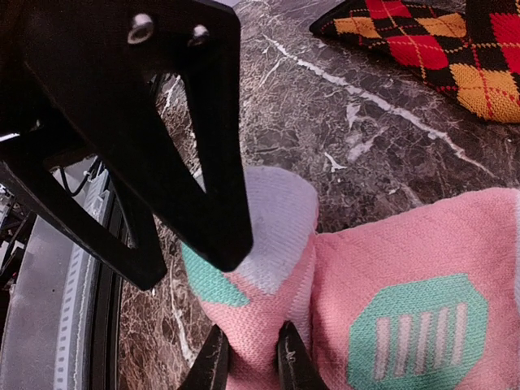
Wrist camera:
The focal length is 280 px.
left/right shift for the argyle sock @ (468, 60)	Right 112 mm
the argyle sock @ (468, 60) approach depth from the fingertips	61 mm
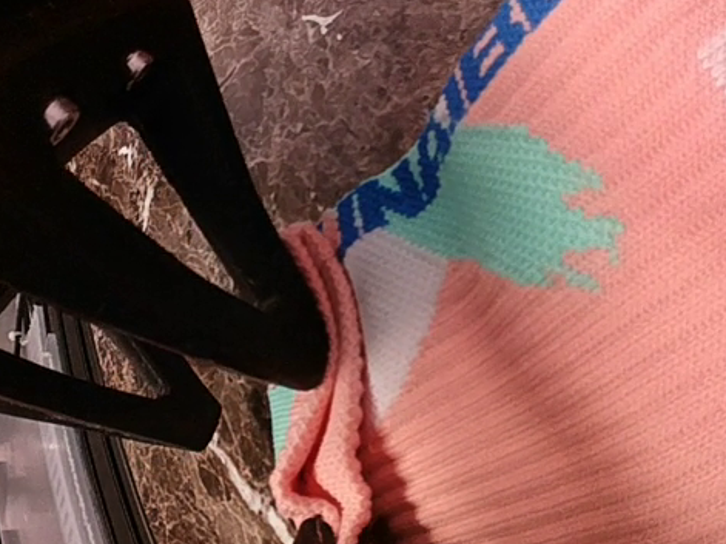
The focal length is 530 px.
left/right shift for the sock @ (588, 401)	Right 31 mm
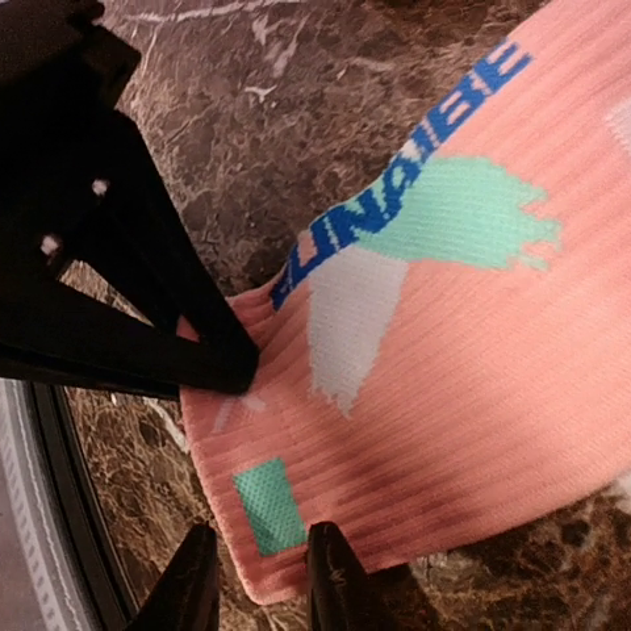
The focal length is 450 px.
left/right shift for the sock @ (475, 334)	Right 41 mm
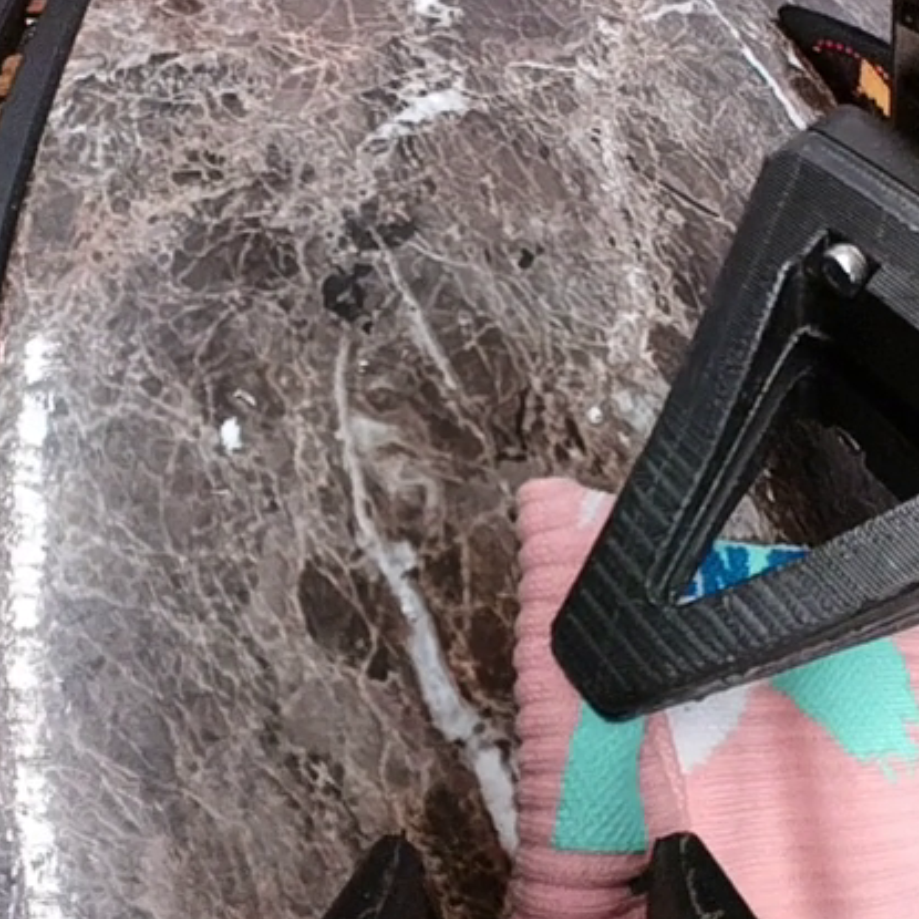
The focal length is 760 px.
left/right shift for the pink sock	Right 59 mm
